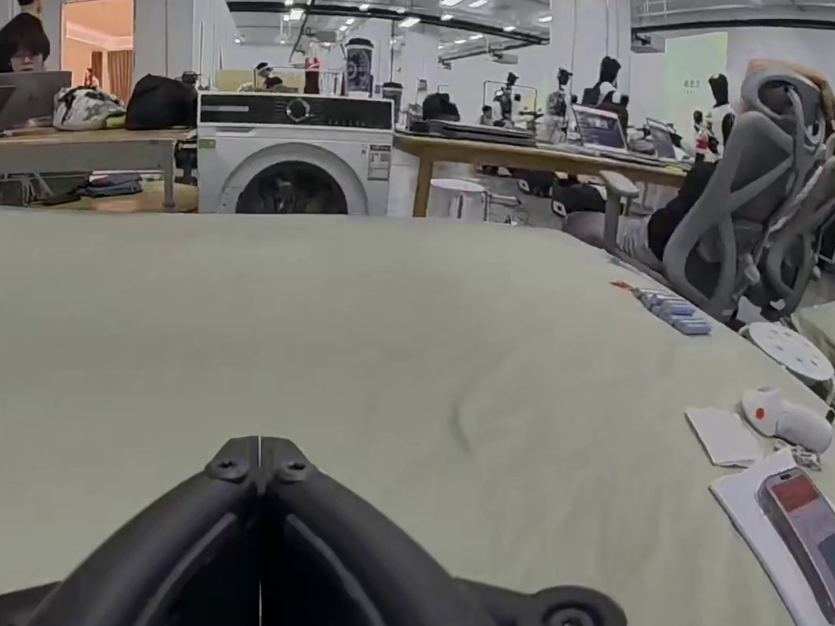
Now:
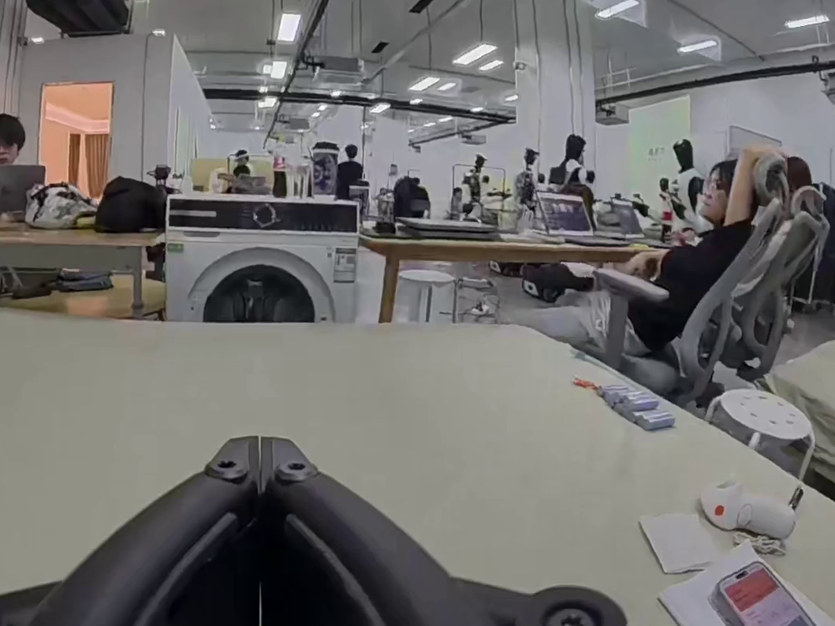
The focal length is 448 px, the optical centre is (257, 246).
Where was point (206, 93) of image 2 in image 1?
[230, 6]
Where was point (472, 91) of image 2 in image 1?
[505, 9]
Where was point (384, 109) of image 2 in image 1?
[413, 24]
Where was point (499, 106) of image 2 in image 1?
[532, 26]
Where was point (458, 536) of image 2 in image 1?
[509, 408]
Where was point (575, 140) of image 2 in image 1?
[610, 63]
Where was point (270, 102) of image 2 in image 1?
[296, 15]
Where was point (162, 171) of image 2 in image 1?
[189, 77]
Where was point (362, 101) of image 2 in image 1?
[391, 14]
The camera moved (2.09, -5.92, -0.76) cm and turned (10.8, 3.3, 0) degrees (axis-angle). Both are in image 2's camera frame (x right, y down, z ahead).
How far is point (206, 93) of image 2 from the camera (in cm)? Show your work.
Match in image 1: (230, 6)
Lens distortion: too large to triangulate
Estimated depth ≈ 823.7 cm
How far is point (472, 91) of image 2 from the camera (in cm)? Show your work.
Match in image 1: (505, 9)
Lens distortion: too large to triangulate
Estimated depth ≈ 778.1 cm
